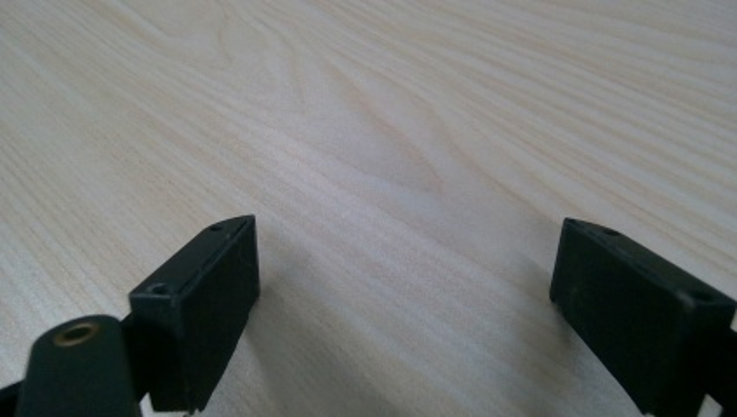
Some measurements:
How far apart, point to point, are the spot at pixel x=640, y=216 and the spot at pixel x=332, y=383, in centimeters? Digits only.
10.3
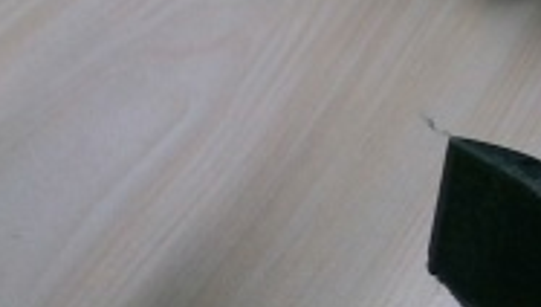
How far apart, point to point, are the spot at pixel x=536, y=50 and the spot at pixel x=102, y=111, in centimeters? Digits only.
14.1
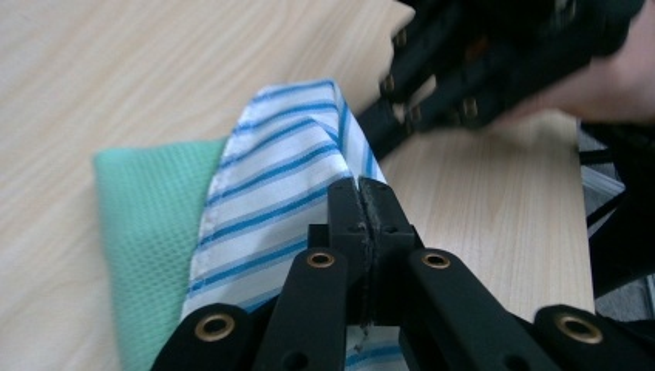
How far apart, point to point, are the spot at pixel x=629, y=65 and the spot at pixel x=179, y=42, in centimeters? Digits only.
25.6
